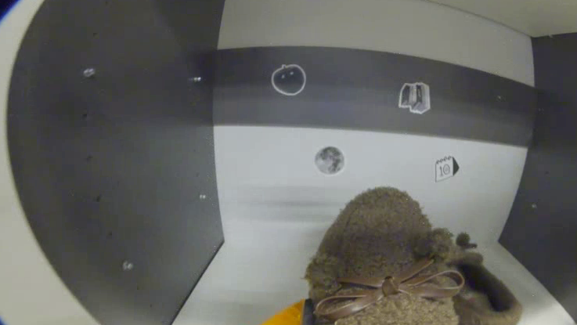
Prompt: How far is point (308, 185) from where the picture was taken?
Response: Measured from the camera, point (308, 185) is 34.7 centimetres away.

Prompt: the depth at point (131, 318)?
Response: Seen from the camera, point (131, 318) lies at a depth of 14.3 centimetres.

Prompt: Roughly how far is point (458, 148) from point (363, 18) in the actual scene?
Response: The real-world distance between point (458, 148) and point (363, 18) is approximately 25.0 centimetres.

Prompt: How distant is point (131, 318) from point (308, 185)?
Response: The estimated distance from point (131, 318) to point (308, 185) is 28.9 centimetres.

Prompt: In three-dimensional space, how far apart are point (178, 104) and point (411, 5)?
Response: distance from point (178, 104) to point (411, 5) is roughly 33.4 centimetres

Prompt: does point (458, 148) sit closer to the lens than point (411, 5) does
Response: no

